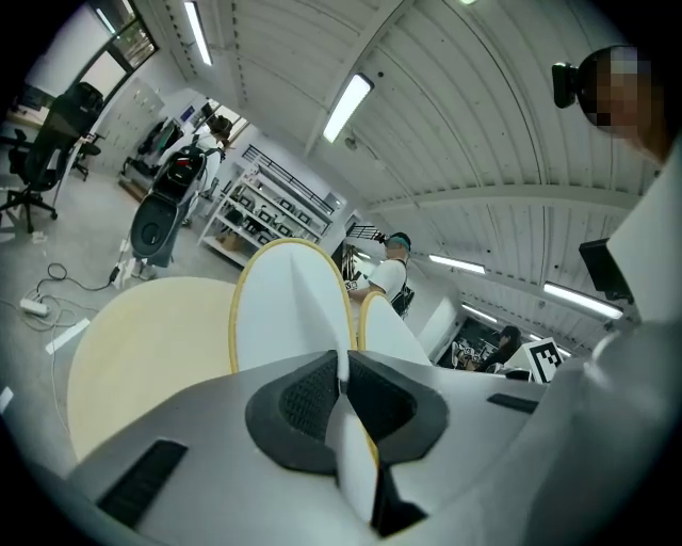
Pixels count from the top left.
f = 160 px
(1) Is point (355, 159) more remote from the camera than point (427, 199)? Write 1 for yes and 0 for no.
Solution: 1
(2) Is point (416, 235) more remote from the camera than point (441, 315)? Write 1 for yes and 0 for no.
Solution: 0
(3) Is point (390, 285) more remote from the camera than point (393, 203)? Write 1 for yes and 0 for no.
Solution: 0
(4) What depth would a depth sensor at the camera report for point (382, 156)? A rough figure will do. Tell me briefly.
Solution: Approximately 7 ft.
